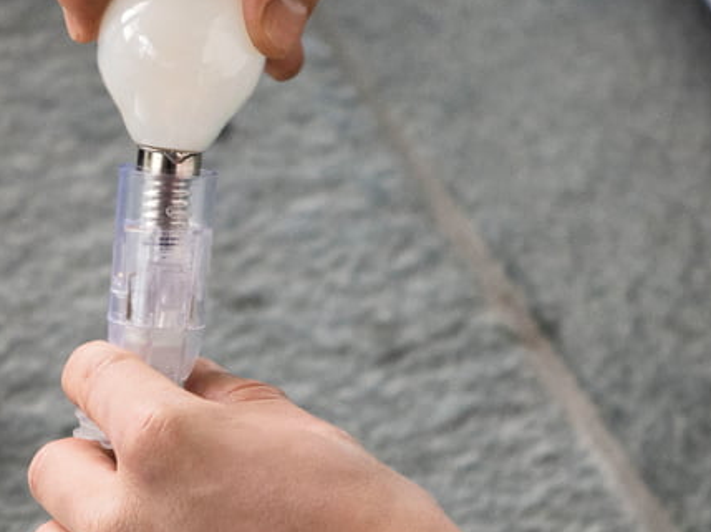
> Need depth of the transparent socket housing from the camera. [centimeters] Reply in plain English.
Looks like 58.9 cm.
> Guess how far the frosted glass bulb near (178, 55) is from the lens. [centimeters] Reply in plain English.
About 57.9 cm from the camera.
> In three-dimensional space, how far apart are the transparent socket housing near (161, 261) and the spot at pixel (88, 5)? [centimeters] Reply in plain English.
Roughly 8.1 cm in a straight line.
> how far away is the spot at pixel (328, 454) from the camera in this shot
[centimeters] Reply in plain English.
The camera is 54.9 cm from the spot at pixel (328, 454).
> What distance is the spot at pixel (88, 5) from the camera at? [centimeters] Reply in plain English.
61.5 cm from the camera.
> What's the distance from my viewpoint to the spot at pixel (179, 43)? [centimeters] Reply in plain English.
It's roughly 57.8 cm from the lens.
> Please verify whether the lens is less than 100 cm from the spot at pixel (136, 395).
Yes.
